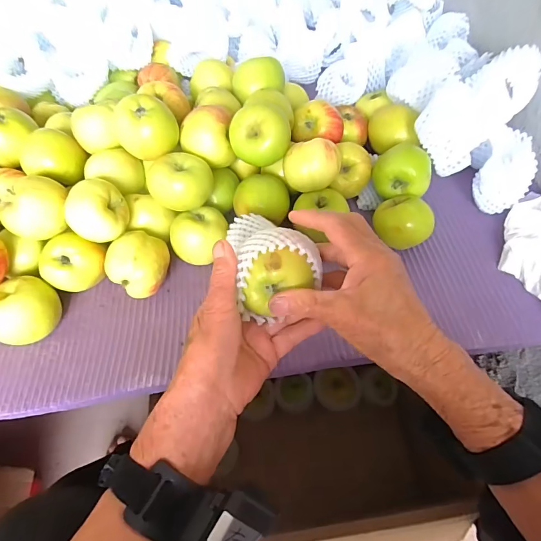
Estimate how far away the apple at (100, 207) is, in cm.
37.8
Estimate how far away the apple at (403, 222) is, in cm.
42.1
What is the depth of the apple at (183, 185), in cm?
39.5
